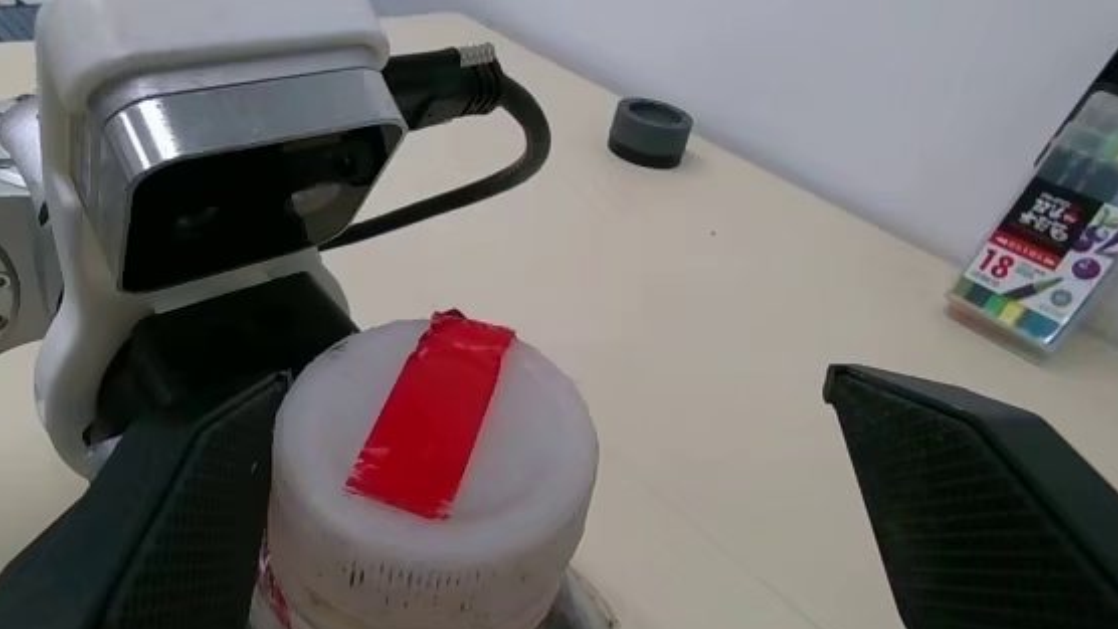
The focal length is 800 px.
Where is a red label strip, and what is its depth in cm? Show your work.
Pixel: (415, 459)
Opposite edges: (391, 396), (479, 429)
Size in pixels = √((479 - 391)² + (429 - 396)²) = 94 px
Real size ≈ 1.2 cm
Depth = focal length × real size / size in pixels = 800 × 1.2 / 94 = 10.2 cm
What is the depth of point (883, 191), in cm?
65.3
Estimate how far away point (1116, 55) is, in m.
0.519
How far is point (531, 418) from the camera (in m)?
0.103
